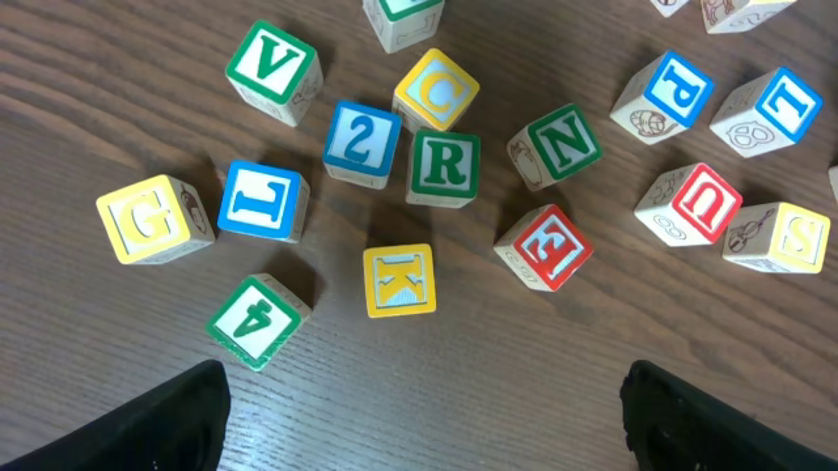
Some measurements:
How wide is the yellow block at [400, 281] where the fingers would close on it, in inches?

The yellow block at [400, 281]: about 1.2 inches.

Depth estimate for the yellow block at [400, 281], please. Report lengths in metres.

Maybe 0.185 metres.

